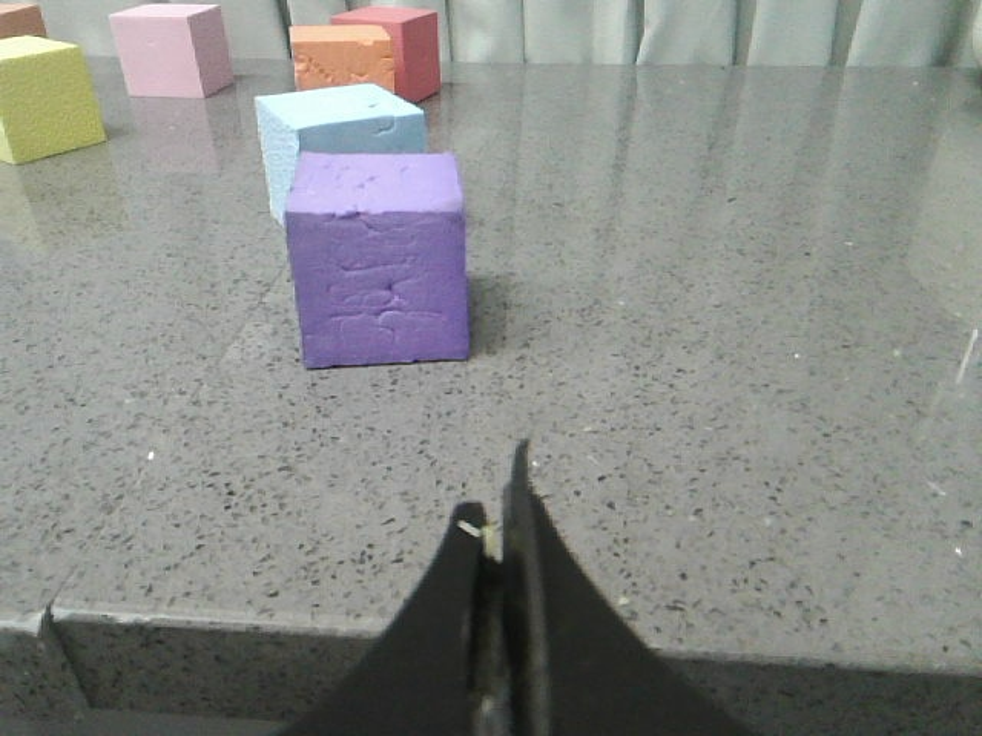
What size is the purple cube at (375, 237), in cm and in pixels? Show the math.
Physical span: about 8.0 cm
Edge pixels: (372, 154), (381, 362)
Span in the image = sqrt((381 - 372)^2 + (362 - 154)^2) = 208 px
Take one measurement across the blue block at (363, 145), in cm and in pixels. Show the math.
Physical span: about 8.0 cm
Edge pixels: (264, 160), (425, 136)
Span in the image = sqrt((425 - 264)^2 + (160 - 136)^2) = 163 px
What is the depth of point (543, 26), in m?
0.70
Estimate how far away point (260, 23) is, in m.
0.71
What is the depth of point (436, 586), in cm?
8.7
